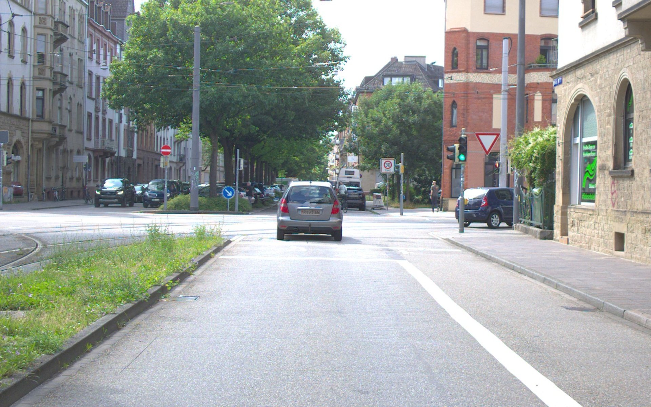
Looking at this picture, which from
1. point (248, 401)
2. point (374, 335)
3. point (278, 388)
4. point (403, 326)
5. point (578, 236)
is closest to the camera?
point (248, 401)

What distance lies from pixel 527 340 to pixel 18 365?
18.2 ft

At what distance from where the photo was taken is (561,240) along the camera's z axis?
101 ft

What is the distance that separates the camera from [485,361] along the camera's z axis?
10265 millimetres

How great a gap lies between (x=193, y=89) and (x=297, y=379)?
189 ft

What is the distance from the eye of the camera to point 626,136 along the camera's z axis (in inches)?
988

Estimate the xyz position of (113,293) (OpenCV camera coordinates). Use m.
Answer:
(-2.52, 1.12, 13.96)

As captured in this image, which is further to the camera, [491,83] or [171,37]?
[491,83]

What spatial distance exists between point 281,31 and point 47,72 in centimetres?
2132

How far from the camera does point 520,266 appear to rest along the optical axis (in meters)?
22.7

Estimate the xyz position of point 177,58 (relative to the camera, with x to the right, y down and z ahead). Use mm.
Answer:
(-7871, -7548, 62851)

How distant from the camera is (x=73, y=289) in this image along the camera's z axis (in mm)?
13979

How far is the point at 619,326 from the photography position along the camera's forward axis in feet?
44.8

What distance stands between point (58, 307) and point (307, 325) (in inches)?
108

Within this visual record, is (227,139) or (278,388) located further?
(227,139)

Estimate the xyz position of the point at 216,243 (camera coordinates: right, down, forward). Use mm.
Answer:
(-2229, 918, 24334)

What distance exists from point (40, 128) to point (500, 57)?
30517 millimetres

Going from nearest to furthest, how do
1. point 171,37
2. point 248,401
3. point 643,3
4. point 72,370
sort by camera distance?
point 248,401, point 72,370, point 643,3, point 171,37

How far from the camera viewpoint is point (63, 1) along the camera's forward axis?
79.2 metres

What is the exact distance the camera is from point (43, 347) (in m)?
9.60

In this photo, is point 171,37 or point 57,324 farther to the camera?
point 171,37

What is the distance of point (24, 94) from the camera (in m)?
72.8

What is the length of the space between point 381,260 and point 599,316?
8657 millimetres
